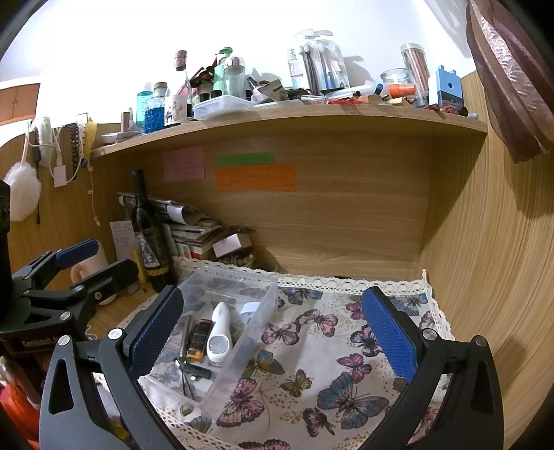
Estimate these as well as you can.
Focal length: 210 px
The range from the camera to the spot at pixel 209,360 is 277 mm.
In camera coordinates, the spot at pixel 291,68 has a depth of 352 mm.
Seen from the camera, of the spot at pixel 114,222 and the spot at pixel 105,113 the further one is the spot at pixel 105,113.
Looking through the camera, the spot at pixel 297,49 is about 325 mm away.
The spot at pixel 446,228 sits 300 mm from the camera.
